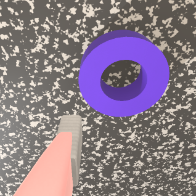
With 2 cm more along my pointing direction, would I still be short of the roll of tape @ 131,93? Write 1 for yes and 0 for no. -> 1
